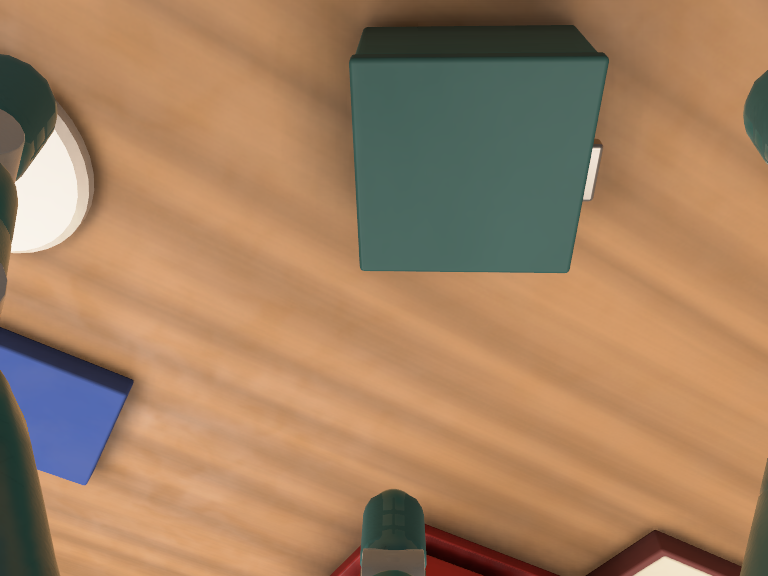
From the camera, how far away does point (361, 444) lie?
0.420 m

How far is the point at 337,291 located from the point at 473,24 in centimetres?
15.6

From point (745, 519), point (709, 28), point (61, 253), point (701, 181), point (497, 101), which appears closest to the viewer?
point (497, 101)

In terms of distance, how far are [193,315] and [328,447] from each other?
13.6 centimetres

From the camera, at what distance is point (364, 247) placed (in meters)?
0.263

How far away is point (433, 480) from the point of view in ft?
1.441

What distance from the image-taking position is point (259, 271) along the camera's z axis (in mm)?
339

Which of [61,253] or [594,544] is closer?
[61,253]

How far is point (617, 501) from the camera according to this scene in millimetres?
443

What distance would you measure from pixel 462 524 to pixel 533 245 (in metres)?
0.290

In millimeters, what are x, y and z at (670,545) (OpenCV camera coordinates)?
(213, 191, 454)

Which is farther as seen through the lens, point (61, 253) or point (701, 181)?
point (61, 253)

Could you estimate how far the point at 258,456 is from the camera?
43.3cm

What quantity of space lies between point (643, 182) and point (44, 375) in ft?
1.178

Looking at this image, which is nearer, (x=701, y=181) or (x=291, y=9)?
(x=291, y=9)

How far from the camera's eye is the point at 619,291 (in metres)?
0.335

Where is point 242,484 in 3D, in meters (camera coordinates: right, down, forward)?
(-0.105, 0.146, 0.453)

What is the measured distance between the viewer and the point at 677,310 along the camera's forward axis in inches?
13.40

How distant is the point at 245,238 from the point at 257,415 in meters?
0.139

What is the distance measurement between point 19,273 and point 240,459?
190 millimetres

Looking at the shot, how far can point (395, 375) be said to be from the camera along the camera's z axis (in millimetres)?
380

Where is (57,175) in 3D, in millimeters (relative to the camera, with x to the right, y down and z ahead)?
(-159, -55, 297)

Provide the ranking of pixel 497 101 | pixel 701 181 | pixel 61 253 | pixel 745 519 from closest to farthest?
pixel 497 101 < pixel 701 181 < pixel 61 253 < pixel 745 519
